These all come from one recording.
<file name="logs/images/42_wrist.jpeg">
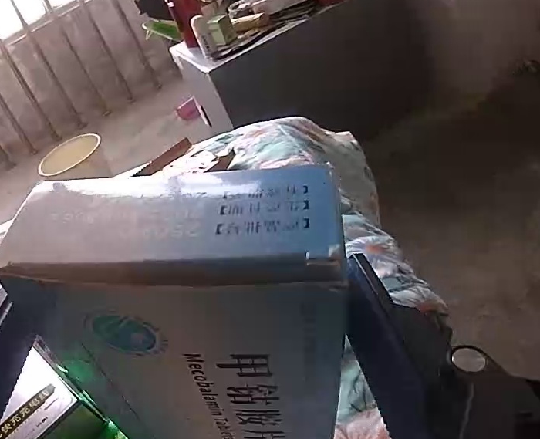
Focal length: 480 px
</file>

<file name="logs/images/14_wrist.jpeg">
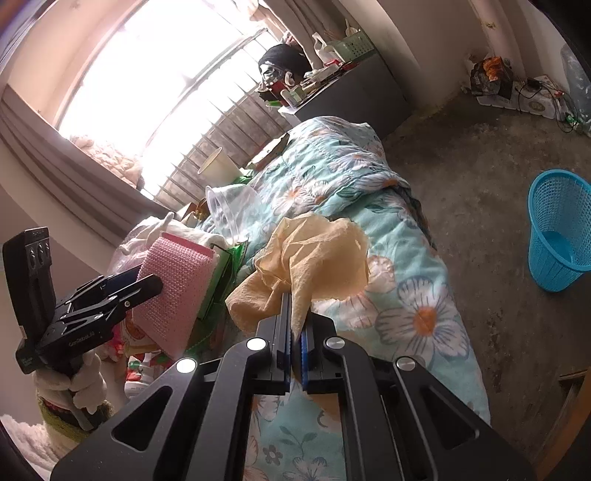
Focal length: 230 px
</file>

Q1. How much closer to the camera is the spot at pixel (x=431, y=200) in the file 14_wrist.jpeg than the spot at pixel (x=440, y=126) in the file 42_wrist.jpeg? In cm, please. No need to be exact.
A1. 56 cm

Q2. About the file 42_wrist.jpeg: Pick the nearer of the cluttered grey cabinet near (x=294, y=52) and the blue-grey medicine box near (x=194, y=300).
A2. the blue-grey medicine box

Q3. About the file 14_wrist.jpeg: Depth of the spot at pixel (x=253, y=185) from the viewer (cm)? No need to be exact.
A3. 37 cm

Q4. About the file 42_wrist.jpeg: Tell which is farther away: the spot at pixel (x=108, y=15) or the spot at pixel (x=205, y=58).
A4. the spot at pixel (x=108, y=15)

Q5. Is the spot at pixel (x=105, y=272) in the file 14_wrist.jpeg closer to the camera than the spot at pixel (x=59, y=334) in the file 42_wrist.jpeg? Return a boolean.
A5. false

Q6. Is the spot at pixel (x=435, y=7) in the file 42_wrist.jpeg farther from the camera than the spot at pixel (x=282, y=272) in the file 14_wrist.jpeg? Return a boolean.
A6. true

